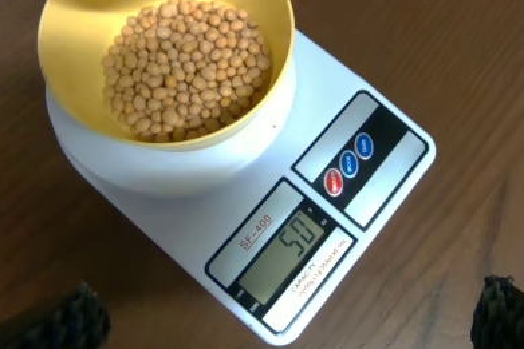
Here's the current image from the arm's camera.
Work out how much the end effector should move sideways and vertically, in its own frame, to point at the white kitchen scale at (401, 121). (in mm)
right: 65 mm; down: 25 mm
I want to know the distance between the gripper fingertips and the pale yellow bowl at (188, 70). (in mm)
about 168 mm
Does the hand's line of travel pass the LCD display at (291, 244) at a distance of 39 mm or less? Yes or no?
no
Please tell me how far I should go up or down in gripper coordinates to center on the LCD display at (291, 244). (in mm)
down: 76 mm
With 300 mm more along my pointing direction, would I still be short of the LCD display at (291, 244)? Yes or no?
no
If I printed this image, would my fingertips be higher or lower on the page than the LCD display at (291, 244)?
lower
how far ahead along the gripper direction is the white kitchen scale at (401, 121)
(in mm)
about 177 mm
